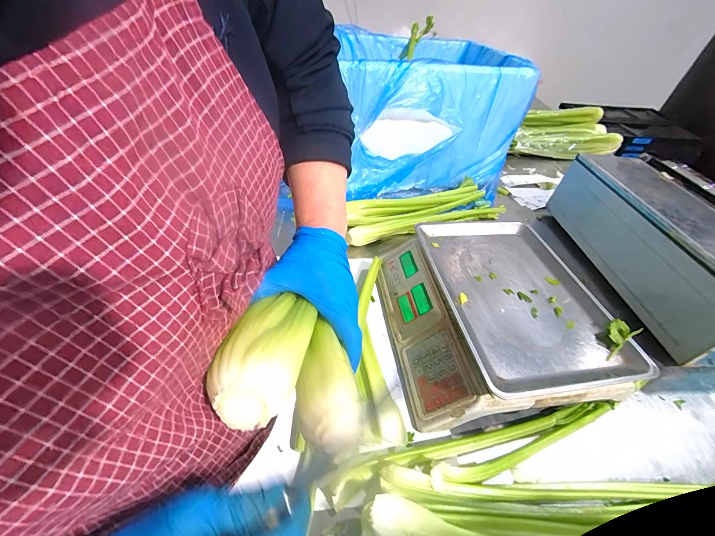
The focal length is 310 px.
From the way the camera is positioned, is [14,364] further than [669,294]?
No

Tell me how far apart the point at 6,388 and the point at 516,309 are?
0.534 m

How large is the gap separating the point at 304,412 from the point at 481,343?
0.980 ft

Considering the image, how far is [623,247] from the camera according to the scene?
64.9 cm

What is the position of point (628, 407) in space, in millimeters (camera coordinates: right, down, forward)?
(443, 228, 515)

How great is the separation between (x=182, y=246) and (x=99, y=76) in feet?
0.220

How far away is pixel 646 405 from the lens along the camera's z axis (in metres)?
0.506

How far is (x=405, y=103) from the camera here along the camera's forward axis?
0.687 meters

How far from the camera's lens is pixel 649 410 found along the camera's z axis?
0.501 m

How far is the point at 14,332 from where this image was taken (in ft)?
0.355

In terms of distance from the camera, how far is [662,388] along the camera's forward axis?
0.523 metres

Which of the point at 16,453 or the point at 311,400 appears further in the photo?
the point at 311,400

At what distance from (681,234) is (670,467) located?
38.3 cm

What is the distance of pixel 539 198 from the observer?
0.927m

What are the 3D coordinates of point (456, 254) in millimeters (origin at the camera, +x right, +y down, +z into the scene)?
(181, -25, 574)

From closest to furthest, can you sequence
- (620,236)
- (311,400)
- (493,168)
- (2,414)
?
1. (2,414)
2. (311,400)
3. (620,236)
4. (493,168)

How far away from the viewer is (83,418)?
0.399 ft

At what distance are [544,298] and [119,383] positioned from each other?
0.554 m

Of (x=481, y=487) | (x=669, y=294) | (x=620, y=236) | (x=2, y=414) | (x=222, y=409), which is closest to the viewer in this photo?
(x=2, y=414)

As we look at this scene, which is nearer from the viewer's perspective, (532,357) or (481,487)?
(481,487)

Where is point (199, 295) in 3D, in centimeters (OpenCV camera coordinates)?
(-7.9, 1.4, 15.7)

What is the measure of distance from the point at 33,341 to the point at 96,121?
0.268 ft

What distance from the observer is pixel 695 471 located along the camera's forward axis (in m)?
0.449
